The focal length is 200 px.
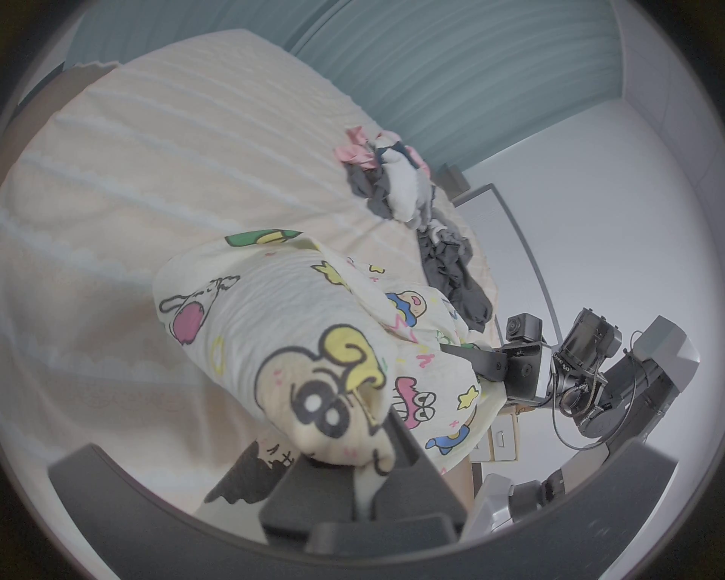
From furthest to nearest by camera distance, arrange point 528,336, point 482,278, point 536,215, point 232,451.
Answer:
point 536,215
point 482,278
point 528,336
point 232,451

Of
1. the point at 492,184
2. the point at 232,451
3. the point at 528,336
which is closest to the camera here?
the point at 232,451

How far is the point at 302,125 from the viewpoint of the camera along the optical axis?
337 millimetres

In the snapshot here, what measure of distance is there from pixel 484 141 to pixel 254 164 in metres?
2.018

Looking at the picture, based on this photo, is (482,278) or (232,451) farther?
(482,278)

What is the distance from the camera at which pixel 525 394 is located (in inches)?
4.84

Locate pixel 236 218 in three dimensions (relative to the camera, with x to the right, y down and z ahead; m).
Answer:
(-0.134, -0.077, 0.180)

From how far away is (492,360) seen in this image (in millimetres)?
148

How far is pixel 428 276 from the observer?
1.676ft

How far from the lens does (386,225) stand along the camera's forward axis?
0.436m

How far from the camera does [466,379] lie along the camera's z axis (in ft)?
0.400

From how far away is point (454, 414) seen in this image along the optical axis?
12.0 cm

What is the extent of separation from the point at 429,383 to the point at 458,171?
6.992 feet

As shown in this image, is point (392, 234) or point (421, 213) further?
point (421, 213)

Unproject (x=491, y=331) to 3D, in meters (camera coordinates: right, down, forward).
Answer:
(0.732, 0.236, 0.975)

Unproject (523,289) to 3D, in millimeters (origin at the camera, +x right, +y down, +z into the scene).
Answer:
(1188, -2, 1184)

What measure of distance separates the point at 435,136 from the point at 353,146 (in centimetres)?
138.4

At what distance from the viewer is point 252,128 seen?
231 mm

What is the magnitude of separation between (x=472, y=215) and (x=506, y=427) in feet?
5.477

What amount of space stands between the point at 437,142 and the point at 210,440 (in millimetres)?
1978

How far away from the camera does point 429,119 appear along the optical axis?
1.125 meters

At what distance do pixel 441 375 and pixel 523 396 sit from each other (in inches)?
3.61

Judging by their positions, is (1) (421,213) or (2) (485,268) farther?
(2) (485,268)
